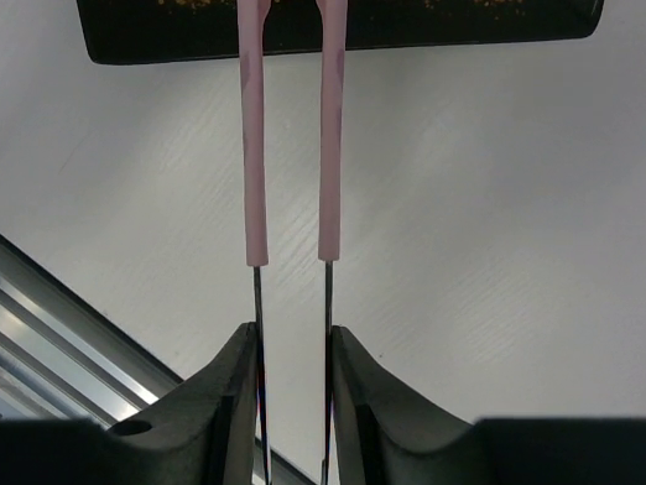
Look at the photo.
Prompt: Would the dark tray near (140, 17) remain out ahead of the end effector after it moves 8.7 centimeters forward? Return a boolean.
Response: True

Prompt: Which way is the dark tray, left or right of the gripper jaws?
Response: Left.

